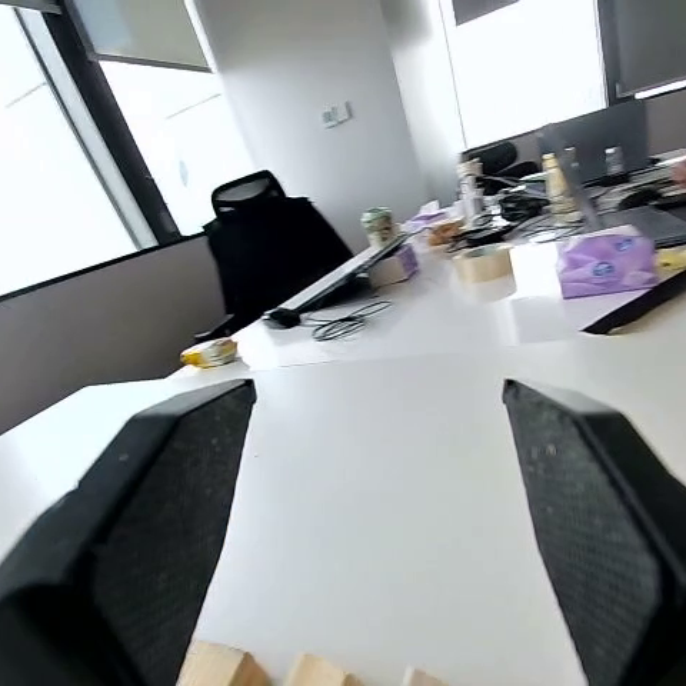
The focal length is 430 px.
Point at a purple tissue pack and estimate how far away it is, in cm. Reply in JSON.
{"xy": [610, 260], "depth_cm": 56.2}
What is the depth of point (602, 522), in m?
0.06
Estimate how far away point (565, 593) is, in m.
0.07
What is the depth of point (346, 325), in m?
0.80
